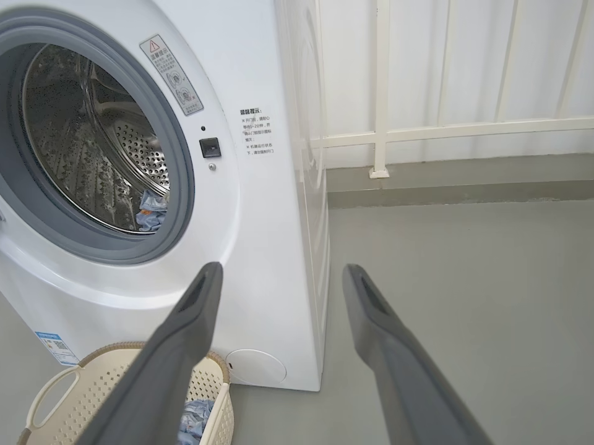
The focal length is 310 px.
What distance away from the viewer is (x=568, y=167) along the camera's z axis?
3.333ft

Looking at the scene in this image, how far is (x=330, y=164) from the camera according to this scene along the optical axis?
3.829 ft

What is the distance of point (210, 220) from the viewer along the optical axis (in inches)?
15.44

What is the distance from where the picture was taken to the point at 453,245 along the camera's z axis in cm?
85.6

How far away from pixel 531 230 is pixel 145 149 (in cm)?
104.7

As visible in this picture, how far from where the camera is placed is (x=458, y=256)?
2.689 ft

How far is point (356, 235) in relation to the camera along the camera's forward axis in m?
0.956

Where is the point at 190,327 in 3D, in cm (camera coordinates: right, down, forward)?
(-2.6, 2.6, 7.3)

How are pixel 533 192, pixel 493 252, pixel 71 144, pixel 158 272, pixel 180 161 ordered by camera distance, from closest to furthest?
pixel 180 161 → pixel 158 272 → pixel 71 144 → pixel 493 252 → pixel 533 192

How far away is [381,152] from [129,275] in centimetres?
89.4

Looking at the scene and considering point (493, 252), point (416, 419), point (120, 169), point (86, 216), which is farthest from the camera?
point (493, 252)

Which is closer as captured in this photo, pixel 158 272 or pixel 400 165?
pixel 158 272

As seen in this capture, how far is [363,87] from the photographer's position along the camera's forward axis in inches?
39.05

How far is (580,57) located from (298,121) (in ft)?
3.517

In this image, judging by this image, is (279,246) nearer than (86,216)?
Yes

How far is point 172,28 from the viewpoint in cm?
27.7

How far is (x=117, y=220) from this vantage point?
55.5 cm

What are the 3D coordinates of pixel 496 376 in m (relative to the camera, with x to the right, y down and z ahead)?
(0.350, 0.270, 0.546)

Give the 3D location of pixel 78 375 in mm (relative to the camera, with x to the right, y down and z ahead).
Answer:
(-377, 266, 484)

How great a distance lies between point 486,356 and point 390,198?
1.902 feet

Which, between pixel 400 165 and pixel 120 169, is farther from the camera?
pixel 400 165

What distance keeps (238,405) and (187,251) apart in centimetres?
32.2

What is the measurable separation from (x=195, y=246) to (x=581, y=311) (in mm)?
767
